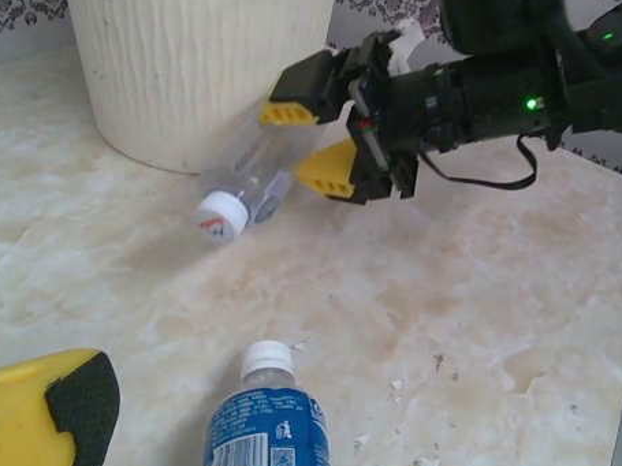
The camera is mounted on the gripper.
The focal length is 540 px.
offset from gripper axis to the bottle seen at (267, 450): 5.4 centimeters to the left / 15.3 centimeters down.
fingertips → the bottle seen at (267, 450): 19.3 centimeters.
